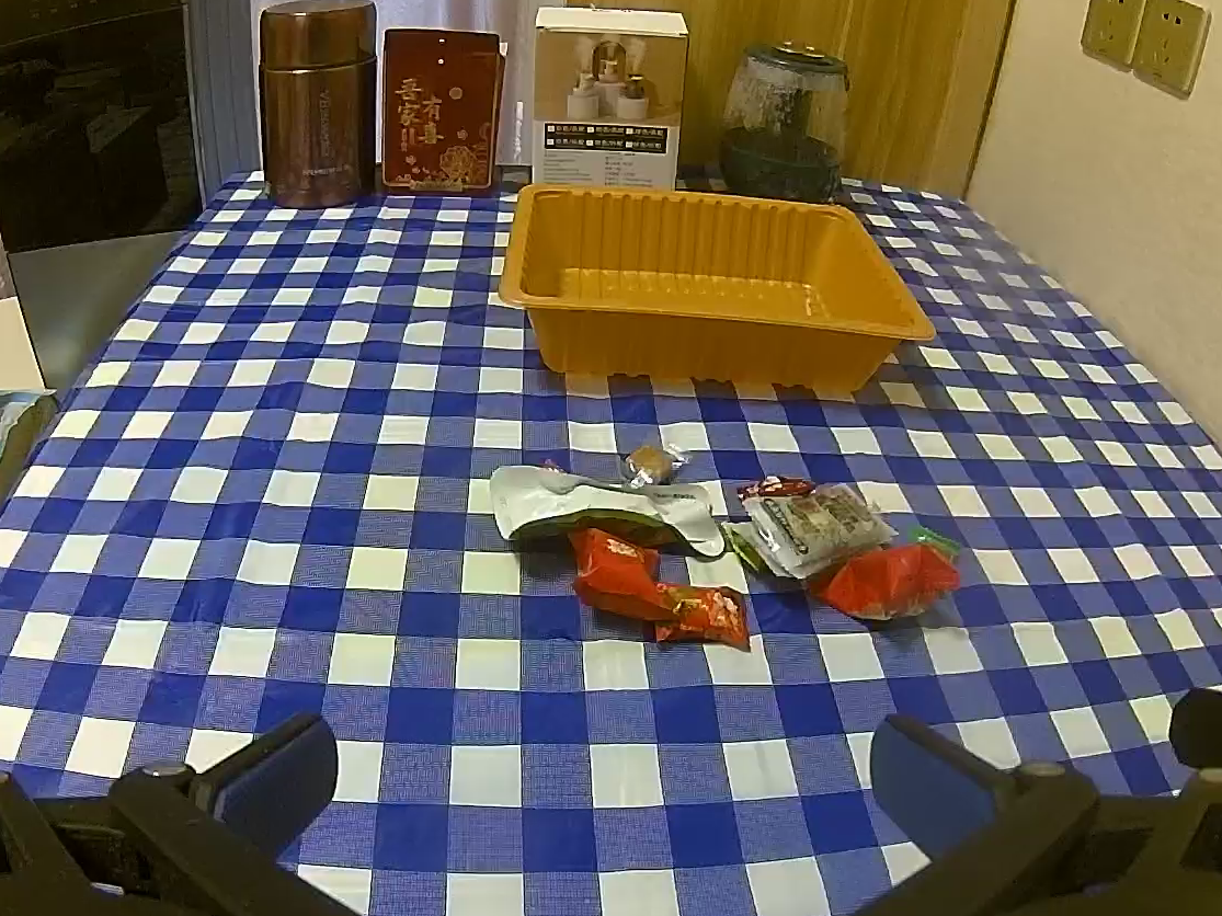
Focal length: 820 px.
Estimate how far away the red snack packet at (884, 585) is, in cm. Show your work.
Physical size ≈ 3.2 cm
Endpoints: (878, 549), (890, 618)
Apparent size = sqrt((890 - 878)^2 + (618 - 549)^2) = 70 px
Depth = focal length * physical size / apparent size = 820 * 3.2 / 70 = 37.5 cm
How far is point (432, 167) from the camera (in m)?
0.721
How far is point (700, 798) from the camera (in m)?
0.308
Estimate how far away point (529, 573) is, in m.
0.392
